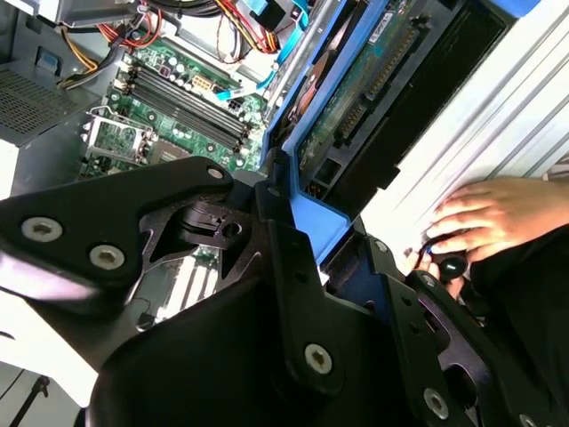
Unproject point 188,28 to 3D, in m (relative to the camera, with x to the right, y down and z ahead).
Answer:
(-0.099, -0.191, 0.363)

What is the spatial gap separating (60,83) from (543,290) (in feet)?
2.53

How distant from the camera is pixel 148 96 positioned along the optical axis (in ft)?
1.26

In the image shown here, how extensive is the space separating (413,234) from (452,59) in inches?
17.22

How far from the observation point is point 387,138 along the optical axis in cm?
12.2

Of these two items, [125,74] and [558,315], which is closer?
[125,74]

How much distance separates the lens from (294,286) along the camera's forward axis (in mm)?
80

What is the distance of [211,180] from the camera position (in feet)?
0.35

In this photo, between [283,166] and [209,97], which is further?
[209,97]

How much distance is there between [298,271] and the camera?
0.278ft

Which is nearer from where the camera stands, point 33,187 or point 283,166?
point 283,166

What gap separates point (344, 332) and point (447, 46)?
0.289ft

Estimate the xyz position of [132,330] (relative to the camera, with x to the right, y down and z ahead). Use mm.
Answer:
(-30, 24, 70)

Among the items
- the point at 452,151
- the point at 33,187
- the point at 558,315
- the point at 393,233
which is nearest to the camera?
the point at 33,187

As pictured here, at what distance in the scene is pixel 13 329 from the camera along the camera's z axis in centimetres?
6.8

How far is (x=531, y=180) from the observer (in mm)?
450

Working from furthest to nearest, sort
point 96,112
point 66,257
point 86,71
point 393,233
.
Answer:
1. point 393,233
2. point 96,112
3. point 86,71
4. point 66,257

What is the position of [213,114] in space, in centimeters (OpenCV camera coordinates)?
(-7.8, -11.0, 39.6)

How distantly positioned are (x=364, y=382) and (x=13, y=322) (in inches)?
2.78

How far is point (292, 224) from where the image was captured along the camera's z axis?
10.6 centimetres

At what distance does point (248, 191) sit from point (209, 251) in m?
0.40

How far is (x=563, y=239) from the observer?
2.058 feet

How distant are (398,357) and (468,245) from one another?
16.69 inches
